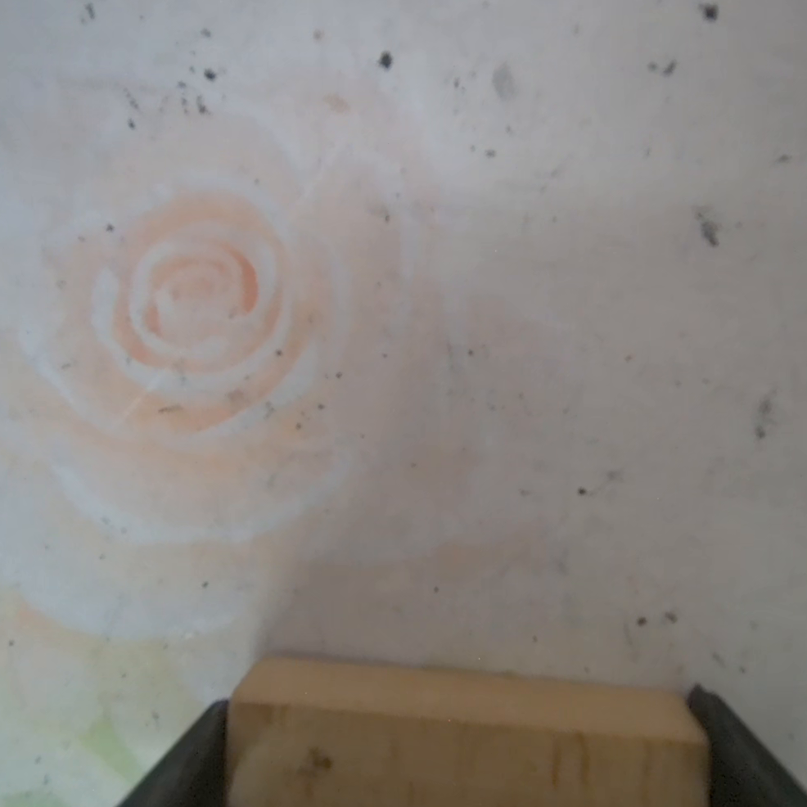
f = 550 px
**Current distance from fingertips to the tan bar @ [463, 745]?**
1.2 centimetres

